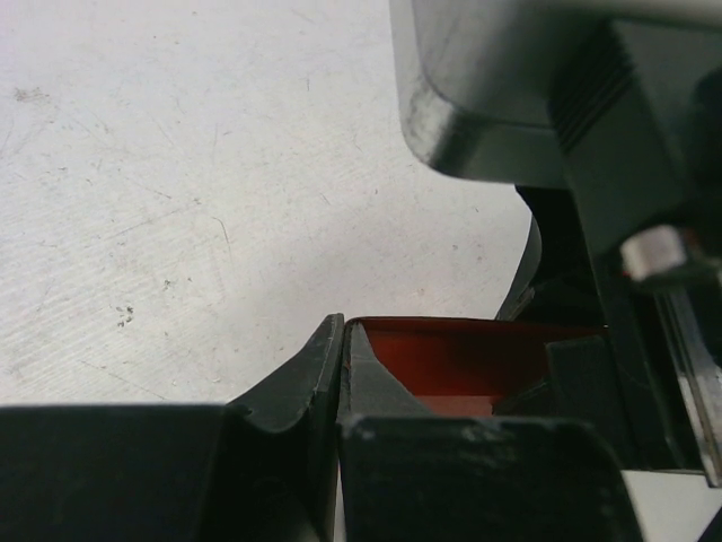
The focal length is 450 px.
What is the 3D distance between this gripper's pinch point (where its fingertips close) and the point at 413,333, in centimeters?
2.9

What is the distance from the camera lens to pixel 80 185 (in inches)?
10.06

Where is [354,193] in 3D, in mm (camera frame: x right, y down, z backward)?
(-3, -54, -290)

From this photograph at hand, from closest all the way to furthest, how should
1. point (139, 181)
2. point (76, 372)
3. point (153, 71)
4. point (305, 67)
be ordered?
1. point (76, 372)
2. point (139, 181)
3. point (153, 71)
4. point (305, 67)

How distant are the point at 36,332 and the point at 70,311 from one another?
1.7cm

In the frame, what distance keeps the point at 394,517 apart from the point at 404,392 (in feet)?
0.184

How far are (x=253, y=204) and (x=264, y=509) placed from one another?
9.41 inches

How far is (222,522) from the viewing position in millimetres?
36

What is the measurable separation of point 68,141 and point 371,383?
0.274 meters

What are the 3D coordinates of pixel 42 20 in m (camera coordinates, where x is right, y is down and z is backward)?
(-0.221, -0.178, -0.307)

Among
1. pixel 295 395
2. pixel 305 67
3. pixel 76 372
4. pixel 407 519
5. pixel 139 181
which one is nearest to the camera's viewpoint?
pixel 407 519

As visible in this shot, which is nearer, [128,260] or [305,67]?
[128,260]

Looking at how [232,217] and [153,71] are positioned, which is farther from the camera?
[153,71]

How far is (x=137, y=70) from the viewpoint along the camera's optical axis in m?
0.303

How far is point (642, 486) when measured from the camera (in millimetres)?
238

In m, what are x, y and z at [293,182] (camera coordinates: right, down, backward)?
(-0.042, -0.060, -0.285)

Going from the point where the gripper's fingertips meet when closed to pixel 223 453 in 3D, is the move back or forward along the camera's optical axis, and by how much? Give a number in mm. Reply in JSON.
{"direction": "back", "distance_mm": 114}

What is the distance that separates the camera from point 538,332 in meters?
0.167

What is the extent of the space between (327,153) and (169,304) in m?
0.143

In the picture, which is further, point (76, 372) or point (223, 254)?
point (223, 254)

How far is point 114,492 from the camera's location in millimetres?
30

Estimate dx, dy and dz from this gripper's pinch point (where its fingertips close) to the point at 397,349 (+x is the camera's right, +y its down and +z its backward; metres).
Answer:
(0.019, 0.010, -0.015)

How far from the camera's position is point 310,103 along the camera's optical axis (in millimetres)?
319

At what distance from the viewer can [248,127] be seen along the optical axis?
0.298 meters

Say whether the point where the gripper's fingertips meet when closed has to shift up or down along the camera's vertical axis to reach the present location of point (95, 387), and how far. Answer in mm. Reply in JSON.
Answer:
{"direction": "down", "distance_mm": 36}

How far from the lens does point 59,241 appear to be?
0.783 ft

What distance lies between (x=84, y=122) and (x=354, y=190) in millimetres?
176
